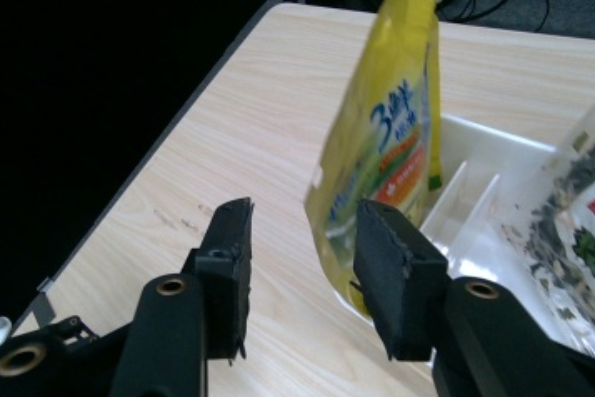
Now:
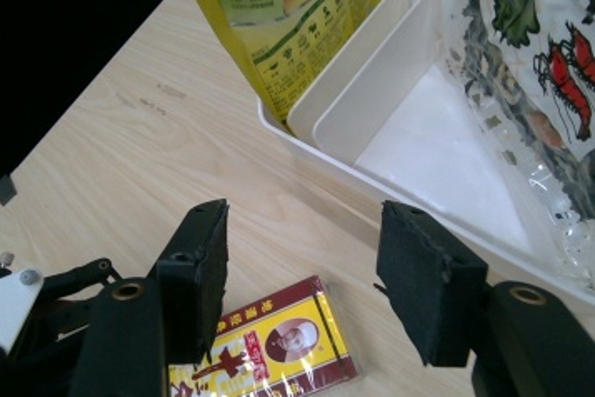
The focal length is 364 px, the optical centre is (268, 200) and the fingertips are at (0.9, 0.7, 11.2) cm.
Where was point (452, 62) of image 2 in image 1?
[511, 234]
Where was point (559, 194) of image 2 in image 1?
out of view
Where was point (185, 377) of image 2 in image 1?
out of view
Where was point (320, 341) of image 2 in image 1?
out of view
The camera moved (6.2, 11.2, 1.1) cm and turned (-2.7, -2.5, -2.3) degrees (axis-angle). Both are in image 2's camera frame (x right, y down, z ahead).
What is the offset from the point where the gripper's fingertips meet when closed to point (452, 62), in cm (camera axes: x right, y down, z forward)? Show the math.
In image 1: (511, 234)
Lens distortion: small
Without the rotation = (511, 234) rotated by (2.7, 2.5, 2.3) degrees = (532, 228)
Shift in y = 228 − 62 = 166 px
Pixels from centre = 228 − 200 = 28 px
Depth = (focal length × move down − pixels from centre × move ahead) ÷ shift = (364 × 11.2 − 28 × 1.1) ÷ 166 = (4076.8 − 30.8) ÷ 166 = 4046 ÷ 166 = 24.4 cm
Right of the camera ≈ 12.5 cm
Down from the camera ≈ -9.3 cm
Offset = (right, down, depth) − fingertips = (12.5, -9.3, 24.4) − (0.9, 0.7, 11.2) = (11.6, -10.0, 13.2) cm
Would the fingertips close on that exact spot? no
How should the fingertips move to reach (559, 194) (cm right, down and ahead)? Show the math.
In image 1: out of view, so can't triangulate
Depth by eye ≈ 17.2 cm
Right of the camera ≈ 13.9 cm
Down from the camera ≈ -0.3 cm
Offset = (right, down, depth) − fingertips = (13.9, -0.3, 17.2) − (0.9, 0.7, 11.2) = (13.0, -1.0, 6.0) cm
Would the fingertips close on that exact spot? no
